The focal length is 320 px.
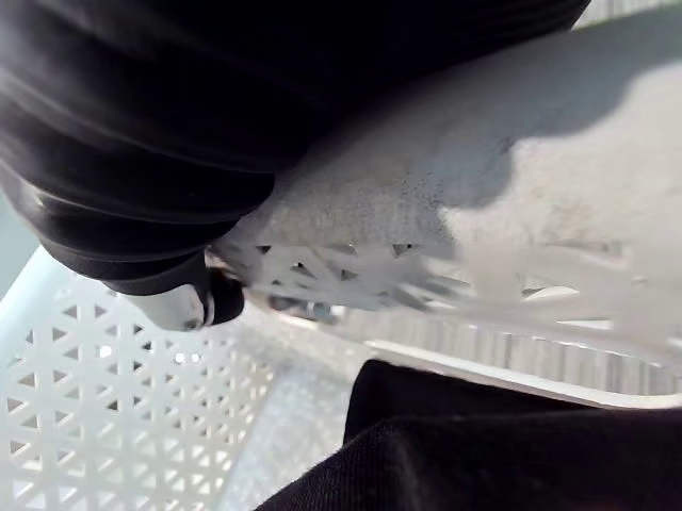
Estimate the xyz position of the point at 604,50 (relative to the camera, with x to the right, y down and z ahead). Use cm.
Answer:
(3.4, -2.7, 4.0)

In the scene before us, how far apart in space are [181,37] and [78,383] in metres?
0.171

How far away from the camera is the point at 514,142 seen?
4.7cm

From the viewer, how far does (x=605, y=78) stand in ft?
0.131

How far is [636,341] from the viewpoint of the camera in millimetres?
64

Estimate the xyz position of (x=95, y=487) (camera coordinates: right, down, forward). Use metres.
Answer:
(-0.120, 0.110, 0.160)

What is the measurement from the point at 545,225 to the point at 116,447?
0.212 meters

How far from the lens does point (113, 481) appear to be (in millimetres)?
167

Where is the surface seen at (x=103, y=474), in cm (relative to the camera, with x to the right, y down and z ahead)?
(-11.7, 10.5, 16.2)

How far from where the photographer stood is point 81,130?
4.3cm

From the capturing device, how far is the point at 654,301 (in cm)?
5.4

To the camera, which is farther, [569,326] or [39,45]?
[569,326]

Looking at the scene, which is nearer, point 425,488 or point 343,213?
point 425,488

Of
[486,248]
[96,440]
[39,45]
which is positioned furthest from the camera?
[96,440]

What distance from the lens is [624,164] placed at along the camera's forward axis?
0.041 metres

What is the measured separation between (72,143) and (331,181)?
0.133 ft

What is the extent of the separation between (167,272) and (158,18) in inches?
1.94

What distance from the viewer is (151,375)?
6.93 inches

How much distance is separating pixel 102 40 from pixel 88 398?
173 millimetres

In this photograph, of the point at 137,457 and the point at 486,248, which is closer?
the point at 486,248

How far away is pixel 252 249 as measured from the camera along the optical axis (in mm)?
89

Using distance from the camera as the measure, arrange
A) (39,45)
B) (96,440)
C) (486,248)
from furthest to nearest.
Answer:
(96,440)
(486,248)
(39,45)

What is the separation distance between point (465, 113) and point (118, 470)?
22.2 cm
